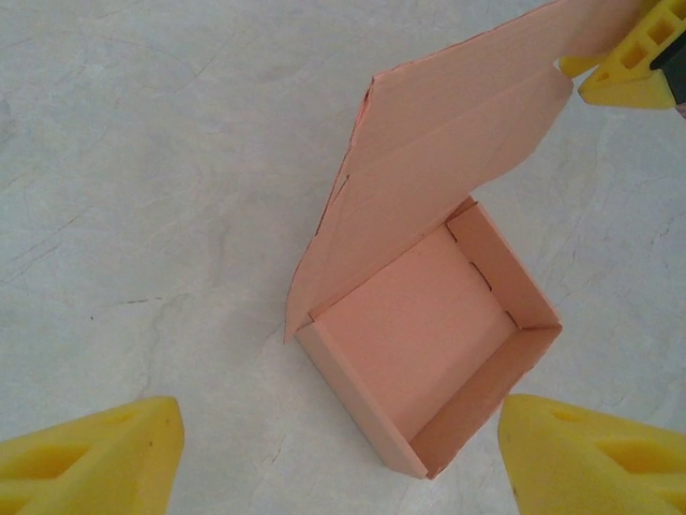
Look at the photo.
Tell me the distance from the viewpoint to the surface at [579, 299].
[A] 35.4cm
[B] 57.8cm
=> [A] 35.4cm
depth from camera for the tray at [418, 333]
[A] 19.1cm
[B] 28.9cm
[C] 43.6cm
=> [B] 28.9cm
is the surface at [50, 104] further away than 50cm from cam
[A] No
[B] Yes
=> [A] No
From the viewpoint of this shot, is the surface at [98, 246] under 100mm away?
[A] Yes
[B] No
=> [B] No
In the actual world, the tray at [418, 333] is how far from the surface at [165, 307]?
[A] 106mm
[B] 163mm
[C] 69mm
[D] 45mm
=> [B] 163mm
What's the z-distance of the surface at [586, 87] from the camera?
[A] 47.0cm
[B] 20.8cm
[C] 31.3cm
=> [B] 20.8cm
